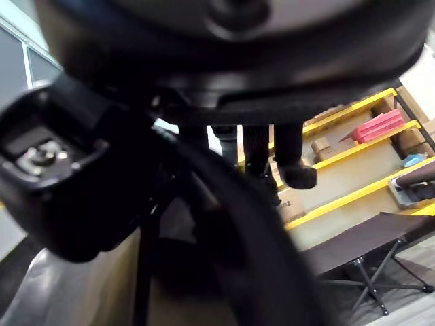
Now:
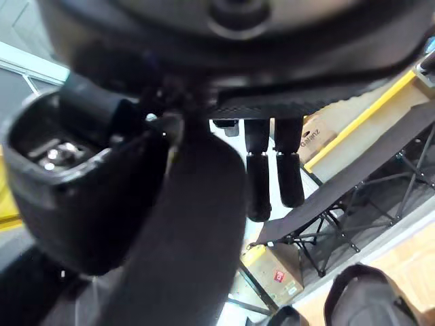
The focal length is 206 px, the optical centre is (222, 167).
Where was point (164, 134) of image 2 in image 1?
moved
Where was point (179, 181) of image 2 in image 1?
moved
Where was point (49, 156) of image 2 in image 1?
moved
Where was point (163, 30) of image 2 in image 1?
on the gripper
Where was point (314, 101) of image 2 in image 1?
on the gripper
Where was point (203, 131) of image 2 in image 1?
moved
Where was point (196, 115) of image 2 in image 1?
on the gripper
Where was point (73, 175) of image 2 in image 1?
moved
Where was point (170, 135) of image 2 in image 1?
moved
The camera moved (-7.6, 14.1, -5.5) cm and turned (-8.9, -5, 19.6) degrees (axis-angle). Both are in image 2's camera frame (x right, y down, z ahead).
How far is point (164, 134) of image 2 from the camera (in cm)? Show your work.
Match in image 1: it moved, so can't triangulate
Depth: about 6.4 cm
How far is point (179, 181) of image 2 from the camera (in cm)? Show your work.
Match in image 1: it moved, so can't triangulate
Depth: about 5.8 cm
